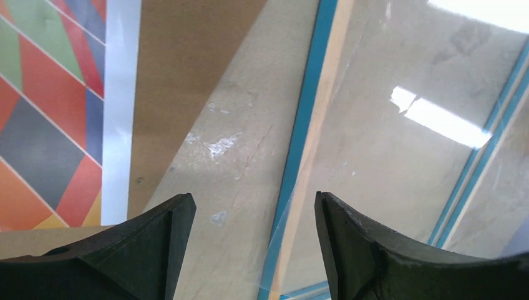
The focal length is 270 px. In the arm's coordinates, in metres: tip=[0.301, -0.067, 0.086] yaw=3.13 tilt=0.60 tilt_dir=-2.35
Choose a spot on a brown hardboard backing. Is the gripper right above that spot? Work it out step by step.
Brown hardboard backing: at (193, 30)
Where the gripper would land: (216, 148)
Error right in the picture ≈ -0.011 m
Error up in the picture ≈ 0.085 m
Picture right, in the arm's axes = (cos(yaw), sin(yaw)) = (cos(3.13), sin(3.13)) = (-1.000, 0.012)
Picture up, in the arm's axes = (-sin(yaw), cos(yaw)) = (-0.012, -1.000)
Move = error right × picture right + error up × picture up = -0.011 × (-1.000, 0.012) + 0.085 × (-0.012, -1.000) = (0.010, -0.085) m
Target = tip + move = (0.301, -0.067) + (0.010, -0.085) = (0.311, -0.152) m
Length of the move = √(0.010² + (-0.085)²) = 0.086 m
Lined up (within 0.02 m)? 0.086 ≥ 0.02, so no
